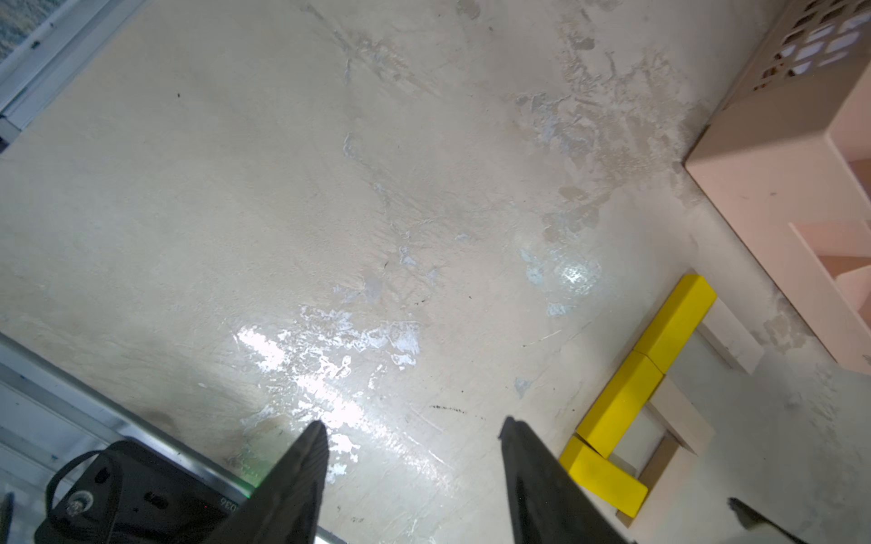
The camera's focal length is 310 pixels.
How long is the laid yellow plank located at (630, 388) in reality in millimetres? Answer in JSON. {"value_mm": 91}
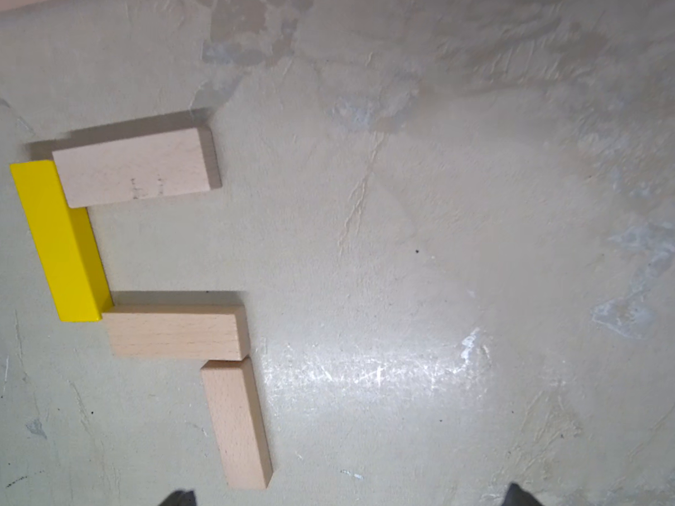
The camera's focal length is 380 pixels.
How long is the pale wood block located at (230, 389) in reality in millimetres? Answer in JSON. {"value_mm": 92}
